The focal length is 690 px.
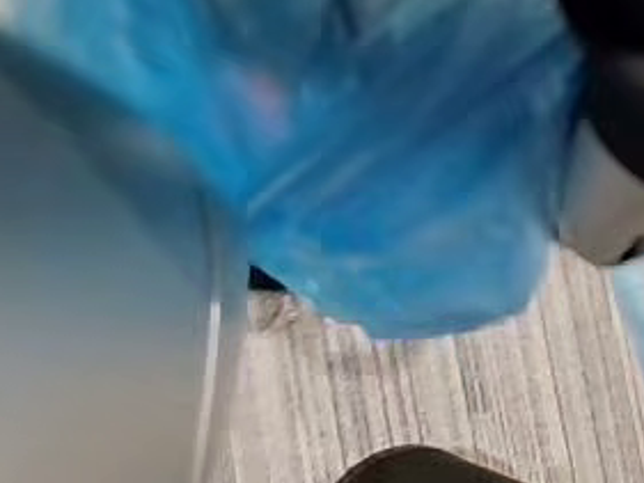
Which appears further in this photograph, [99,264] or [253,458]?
[253,458]

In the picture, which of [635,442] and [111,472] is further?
[635,442]

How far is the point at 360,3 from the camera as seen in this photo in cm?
9.8

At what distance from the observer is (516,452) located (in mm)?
662

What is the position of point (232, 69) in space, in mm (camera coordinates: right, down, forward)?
(-14, -29, 119)

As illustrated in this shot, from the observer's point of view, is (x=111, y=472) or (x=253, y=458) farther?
(x=253, y=458)

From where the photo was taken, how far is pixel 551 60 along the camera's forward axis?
90 mm

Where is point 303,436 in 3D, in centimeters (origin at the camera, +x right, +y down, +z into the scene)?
(-1.0, 16.0, 61.2)

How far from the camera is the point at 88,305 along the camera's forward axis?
148mm

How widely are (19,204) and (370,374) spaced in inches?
20.12

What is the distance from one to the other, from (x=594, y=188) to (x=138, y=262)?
0.10 metres

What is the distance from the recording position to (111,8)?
12.4 centimetres

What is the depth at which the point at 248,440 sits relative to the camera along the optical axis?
60.2 centimetres

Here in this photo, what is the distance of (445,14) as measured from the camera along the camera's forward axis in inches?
3.64

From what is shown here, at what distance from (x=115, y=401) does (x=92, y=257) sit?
0.03 m

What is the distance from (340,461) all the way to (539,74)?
566 mm

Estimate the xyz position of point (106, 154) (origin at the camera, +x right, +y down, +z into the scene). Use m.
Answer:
(-0.039, -0.017, 0.143)

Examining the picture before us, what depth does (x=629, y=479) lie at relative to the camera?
0.69 metres

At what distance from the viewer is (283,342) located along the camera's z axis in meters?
0.61

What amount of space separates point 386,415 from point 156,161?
524mm

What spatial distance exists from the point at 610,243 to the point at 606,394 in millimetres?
662
